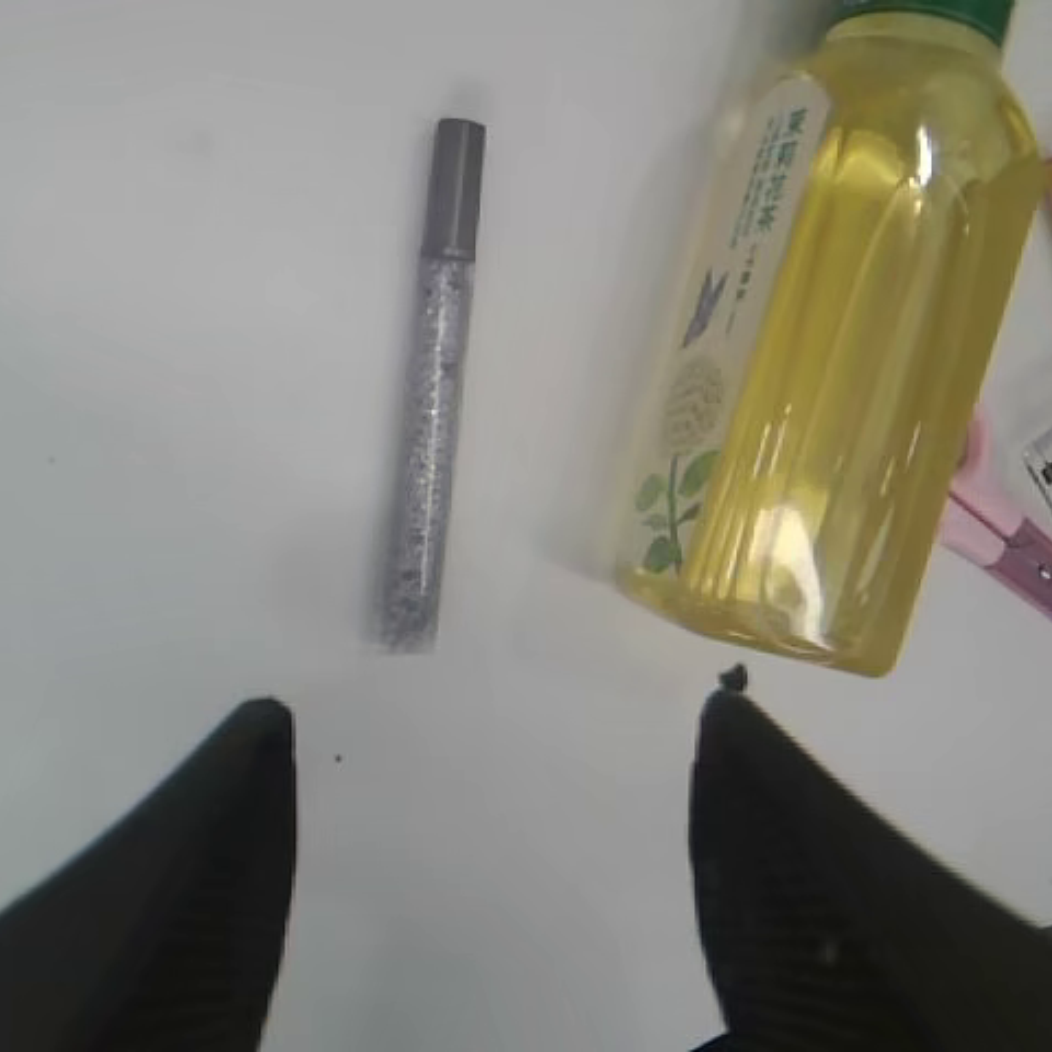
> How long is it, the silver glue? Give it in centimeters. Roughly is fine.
Approx. 13 cm
